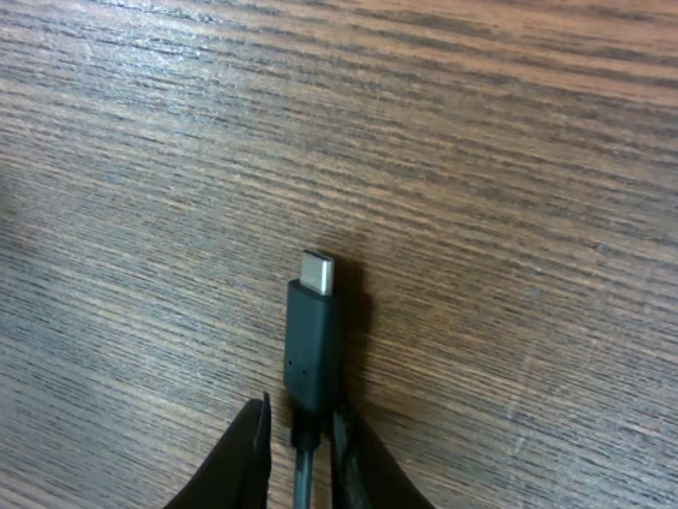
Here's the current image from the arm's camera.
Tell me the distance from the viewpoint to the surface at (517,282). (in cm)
8.3
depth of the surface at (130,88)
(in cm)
8.8
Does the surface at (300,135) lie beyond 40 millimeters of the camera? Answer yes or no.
yes
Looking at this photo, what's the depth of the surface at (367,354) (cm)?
9.2
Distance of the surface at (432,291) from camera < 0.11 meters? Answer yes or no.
yes
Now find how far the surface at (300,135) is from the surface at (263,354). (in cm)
4.6
